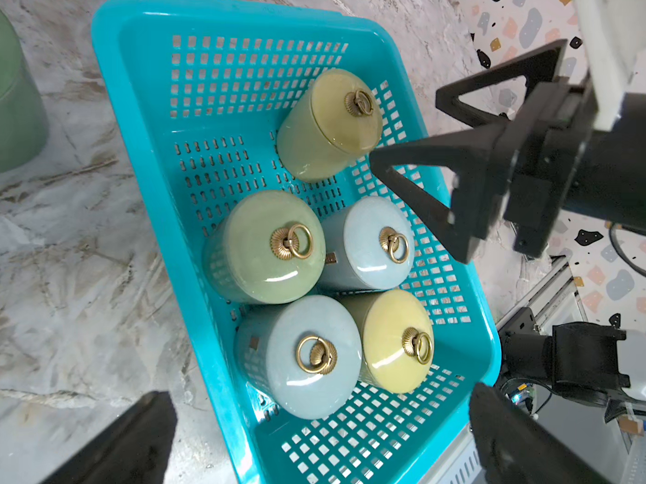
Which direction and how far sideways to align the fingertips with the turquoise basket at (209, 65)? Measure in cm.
8.9 to the left
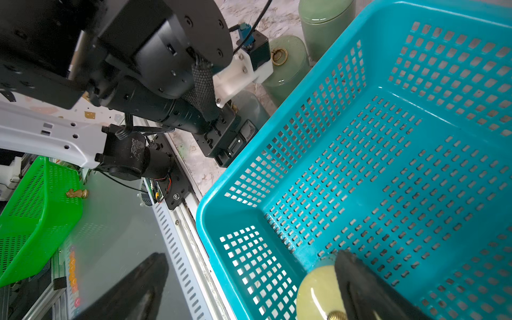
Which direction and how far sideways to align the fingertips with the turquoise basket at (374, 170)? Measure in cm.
16.9 to the right
